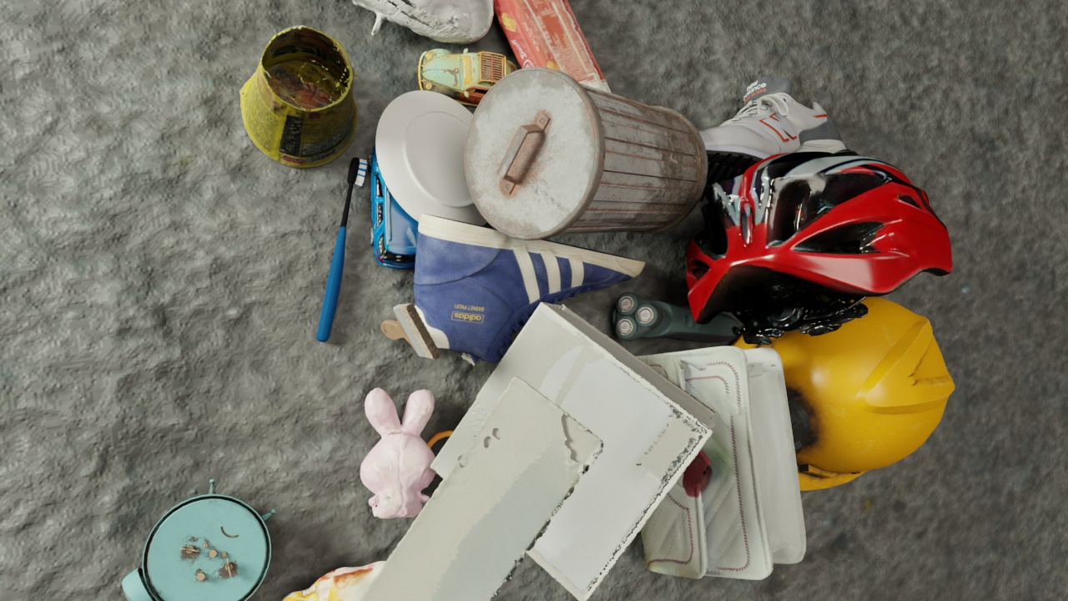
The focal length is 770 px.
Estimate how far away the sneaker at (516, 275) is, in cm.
68.6
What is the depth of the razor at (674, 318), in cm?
76.1
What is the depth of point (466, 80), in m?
0.698
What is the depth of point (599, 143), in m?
0.588
